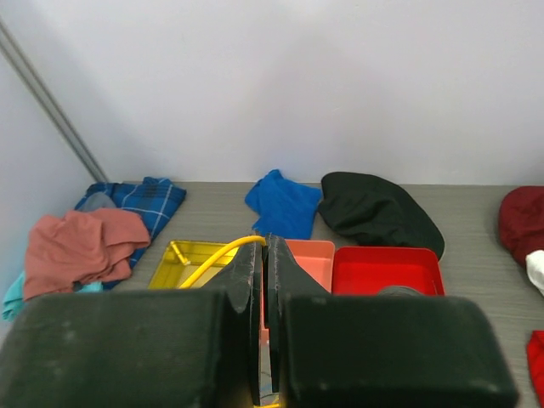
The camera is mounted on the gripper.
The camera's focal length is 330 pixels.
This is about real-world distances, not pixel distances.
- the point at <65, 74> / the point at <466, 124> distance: 34 inches
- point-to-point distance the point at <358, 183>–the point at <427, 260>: 9 inches
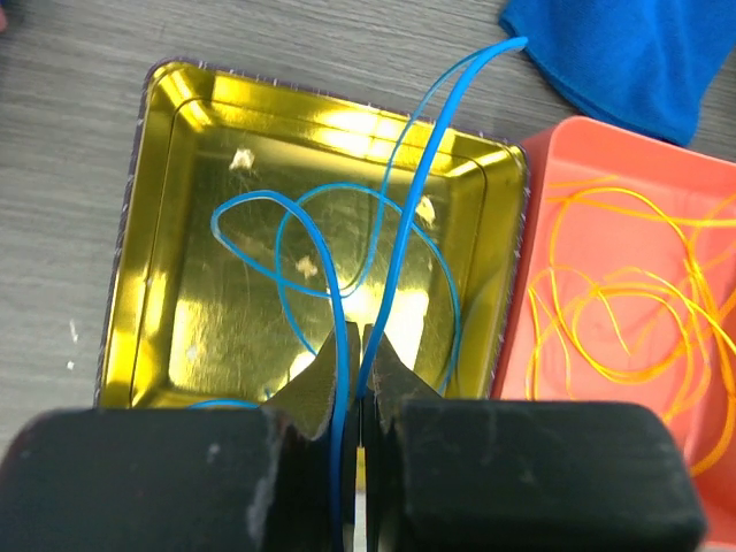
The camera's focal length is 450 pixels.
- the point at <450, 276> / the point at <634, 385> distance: 6 inches
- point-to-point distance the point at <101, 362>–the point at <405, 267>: 6 inches
